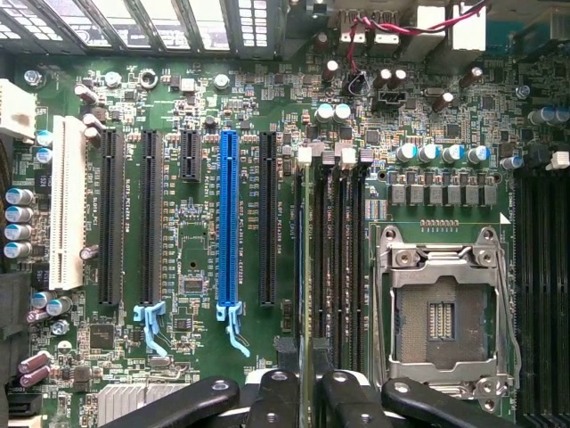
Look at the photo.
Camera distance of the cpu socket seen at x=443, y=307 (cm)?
19.3
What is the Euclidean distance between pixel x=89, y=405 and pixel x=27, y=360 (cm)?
3.9
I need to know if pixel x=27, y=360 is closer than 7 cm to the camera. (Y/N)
N
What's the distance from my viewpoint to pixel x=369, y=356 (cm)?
19.0
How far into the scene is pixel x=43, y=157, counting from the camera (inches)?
7.0
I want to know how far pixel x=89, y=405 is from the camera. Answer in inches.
7.2
